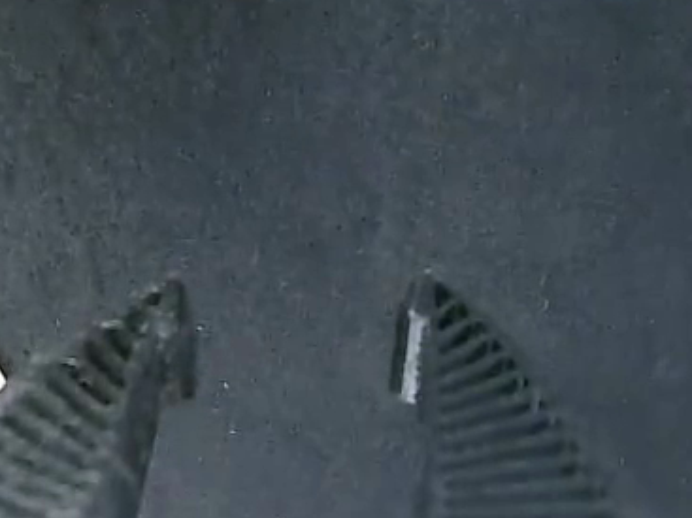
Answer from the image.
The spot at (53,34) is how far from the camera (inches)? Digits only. 8.9
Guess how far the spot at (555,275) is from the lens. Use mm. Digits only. 264
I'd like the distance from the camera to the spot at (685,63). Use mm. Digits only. 251
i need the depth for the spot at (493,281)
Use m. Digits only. 0.262
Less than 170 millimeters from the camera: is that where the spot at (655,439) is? no
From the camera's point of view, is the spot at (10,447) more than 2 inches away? yes
